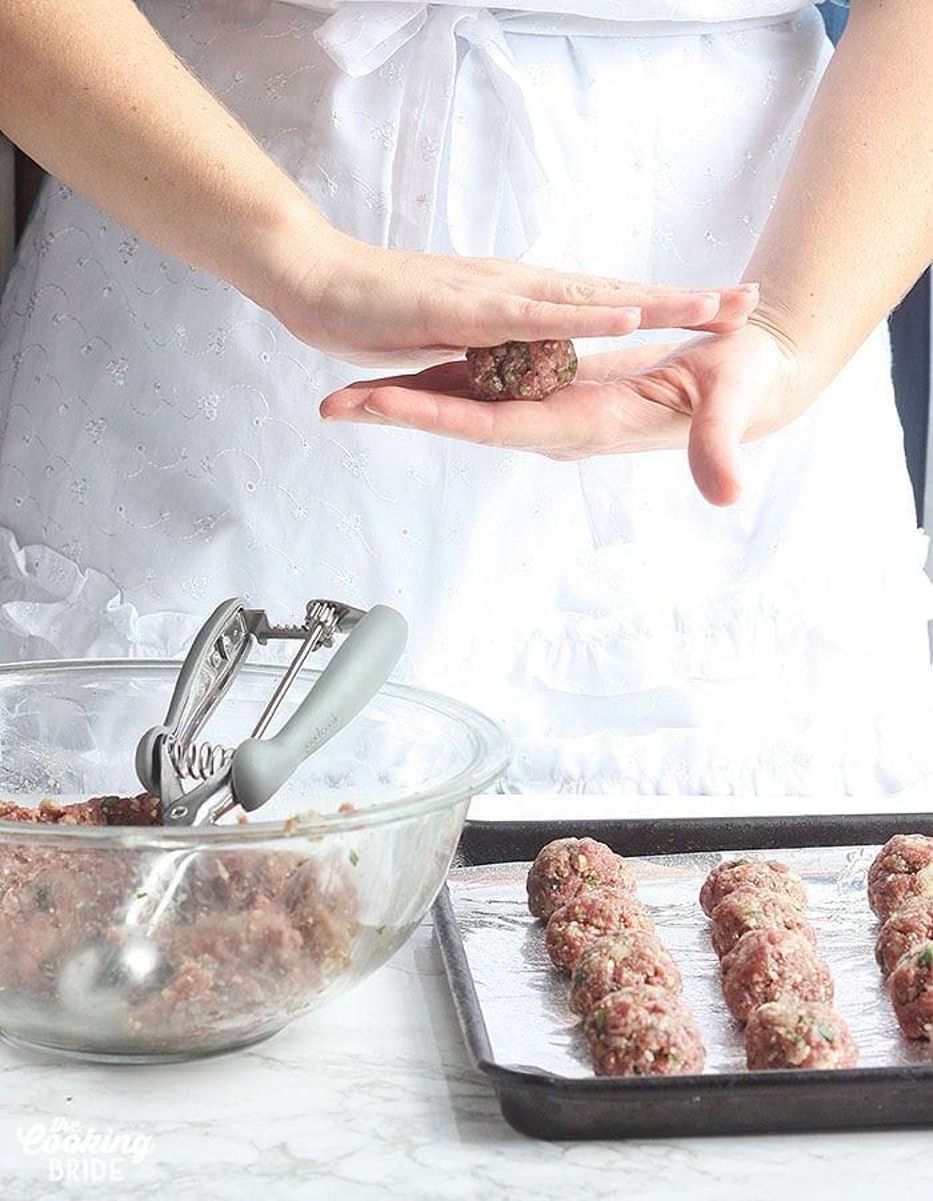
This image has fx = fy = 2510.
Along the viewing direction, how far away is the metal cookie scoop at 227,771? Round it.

About 83 cm

